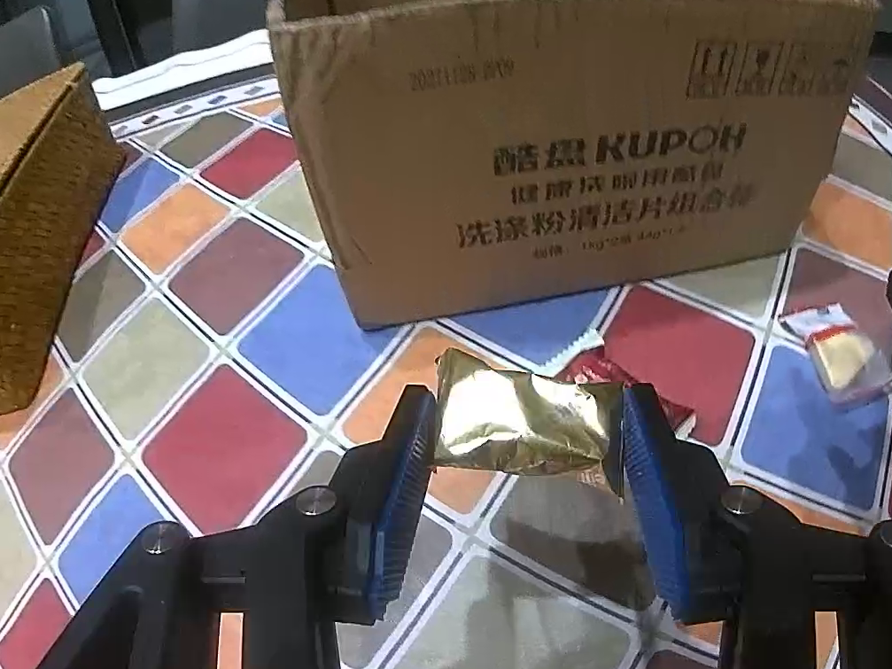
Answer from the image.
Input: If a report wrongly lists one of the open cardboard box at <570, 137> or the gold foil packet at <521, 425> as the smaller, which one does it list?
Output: the open cardboard box
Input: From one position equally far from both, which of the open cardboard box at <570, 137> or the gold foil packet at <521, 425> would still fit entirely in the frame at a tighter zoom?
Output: the gold foil packet
